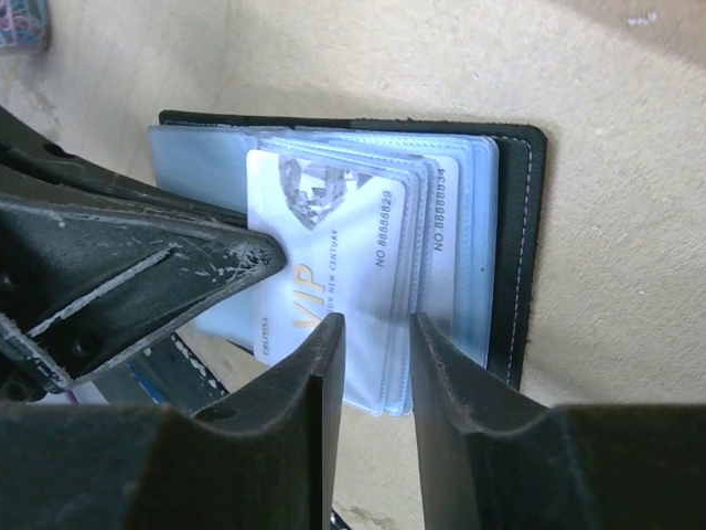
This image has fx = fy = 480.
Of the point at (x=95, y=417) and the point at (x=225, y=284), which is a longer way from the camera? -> point at (x=225, y=284)
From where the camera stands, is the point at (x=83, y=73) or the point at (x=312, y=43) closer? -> point at (x=312, y=43)
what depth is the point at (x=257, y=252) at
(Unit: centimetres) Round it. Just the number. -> 16
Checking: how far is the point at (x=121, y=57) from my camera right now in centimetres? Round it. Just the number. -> 24
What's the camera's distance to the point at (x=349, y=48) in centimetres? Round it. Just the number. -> 15
